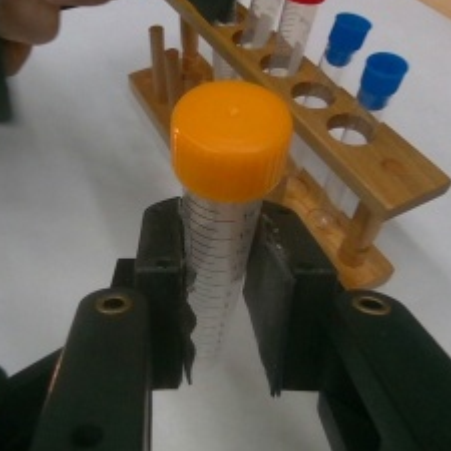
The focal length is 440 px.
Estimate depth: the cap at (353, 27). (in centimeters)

19.0 centimeters

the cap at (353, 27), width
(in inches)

0.6 inches

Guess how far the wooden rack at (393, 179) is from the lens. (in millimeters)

184 millimeters

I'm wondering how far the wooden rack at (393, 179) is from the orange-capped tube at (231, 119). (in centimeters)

15.1 centimeters

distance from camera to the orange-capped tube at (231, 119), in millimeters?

60 millimeters

